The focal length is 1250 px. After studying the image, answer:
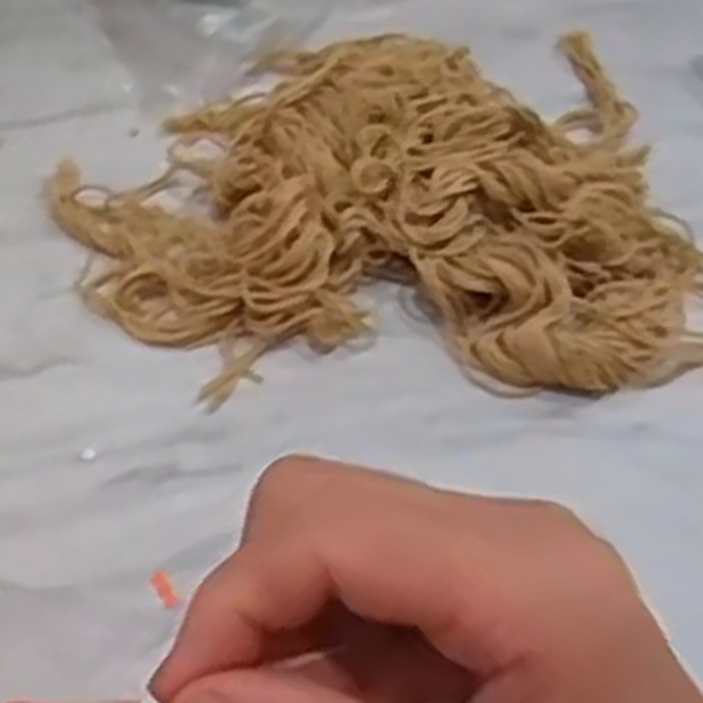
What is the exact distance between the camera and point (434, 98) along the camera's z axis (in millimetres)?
511

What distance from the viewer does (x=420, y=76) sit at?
50.8cm

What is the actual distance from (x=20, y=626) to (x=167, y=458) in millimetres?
78

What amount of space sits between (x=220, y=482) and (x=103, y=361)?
72 millimetres

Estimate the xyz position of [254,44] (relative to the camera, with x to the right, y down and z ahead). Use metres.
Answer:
(-0.047, -0.150, 0.599)

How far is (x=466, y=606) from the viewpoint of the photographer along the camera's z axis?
225 mm

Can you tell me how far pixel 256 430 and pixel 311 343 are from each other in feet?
0.151

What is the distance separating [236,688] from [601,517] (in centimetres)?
24.5

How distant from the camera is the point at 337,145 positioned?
506 millimetres

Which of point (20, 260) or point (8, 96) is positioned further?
point (8, 96)

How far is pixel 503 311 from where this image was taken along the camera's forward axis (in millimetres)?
492

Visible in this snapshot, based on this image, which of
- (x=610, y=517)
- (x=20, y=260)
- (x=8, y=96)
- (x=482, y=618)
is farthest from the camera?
(x=8, y=96)

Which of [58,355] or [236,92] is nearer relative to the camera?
[58,355]

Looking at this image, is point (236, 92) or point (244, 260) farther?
point (236, 92)

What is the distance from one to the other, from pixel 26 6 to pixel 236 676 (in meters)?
0.472

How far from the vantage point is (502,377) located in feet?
1.585

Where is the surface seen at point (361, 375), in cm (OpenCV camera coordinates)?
(0.4, 0.9, 48.2)

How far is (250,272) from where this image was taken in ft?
1.554

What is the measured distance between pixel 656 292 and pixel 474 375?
85mm

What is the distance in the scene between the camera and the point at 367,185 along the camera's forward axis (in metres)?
0.496

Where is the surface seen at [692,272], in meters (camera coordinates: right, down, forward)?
(0.141, -0.033, 0.529)

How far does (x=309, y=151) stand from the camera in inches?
19.78

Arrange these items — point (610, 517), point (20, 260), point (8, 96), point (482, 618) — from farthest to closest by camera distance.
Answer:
point (8, 96)
point (20, 260)
point (610, 517)
point (482, 618)
